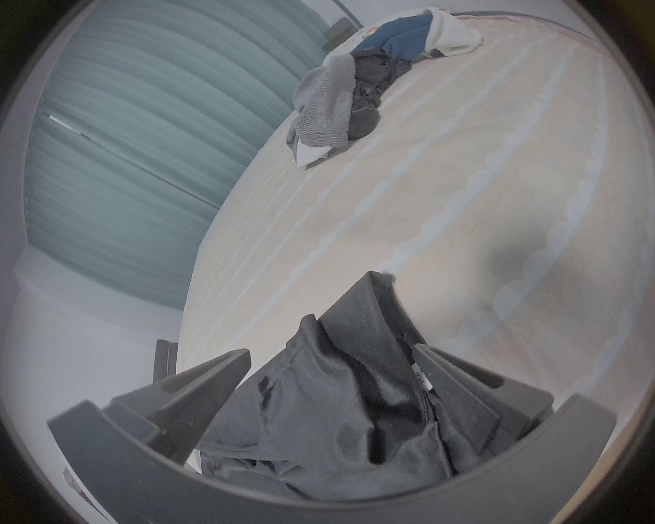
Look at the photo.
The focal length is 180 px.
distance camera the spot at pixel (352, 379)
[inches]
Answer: 4.7 inches
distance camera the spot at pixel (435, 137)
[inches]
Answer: 5.9 inches
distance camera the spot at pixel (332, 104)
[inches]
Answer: 8.3 inches
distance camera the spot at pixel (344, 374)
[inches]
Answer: 4.9 inches
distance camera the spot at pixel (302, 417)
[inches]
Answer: 5.4 inches
